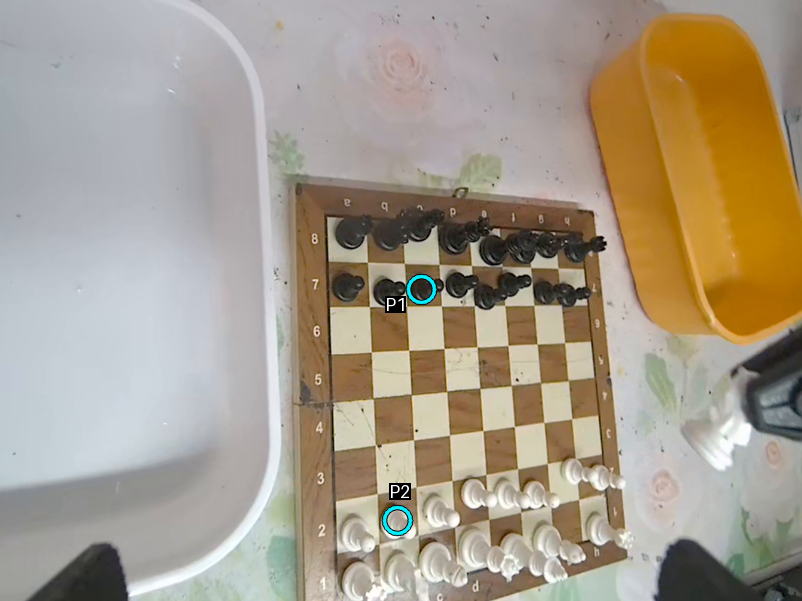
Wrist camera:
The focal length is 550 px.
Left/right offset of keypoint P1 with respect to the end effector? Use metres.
Right by 0.020 m

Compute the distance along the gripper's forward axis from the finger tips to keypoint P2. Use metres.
0.158 m

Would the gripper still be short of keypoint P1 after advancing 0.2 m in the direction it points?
Yes

